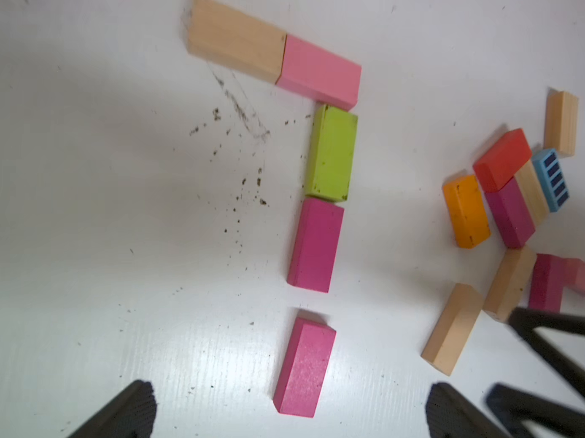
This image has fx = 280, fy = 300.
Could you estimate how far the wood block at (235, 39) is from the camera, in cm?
17.8cm
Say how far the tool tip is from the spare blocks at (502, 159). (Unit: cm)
28.3cm
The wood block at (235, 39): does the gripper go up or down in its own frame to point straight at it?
up
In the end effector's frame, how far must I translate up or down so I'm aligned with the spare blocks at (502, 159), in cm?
2.9cm up
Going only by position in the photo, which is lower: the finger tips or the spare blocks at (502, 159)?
the finger tips
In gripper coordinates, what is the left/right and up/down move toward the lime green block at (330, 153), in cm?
2.7cm right / 4.7cm up
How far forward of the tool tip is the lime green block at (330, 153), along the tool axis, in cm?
14.2cm
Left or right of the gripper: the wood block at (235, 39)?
left
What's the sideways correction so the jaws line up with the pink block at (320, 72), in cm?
1.9cm right
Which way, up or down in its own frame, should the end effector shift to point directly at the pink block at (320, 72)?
up
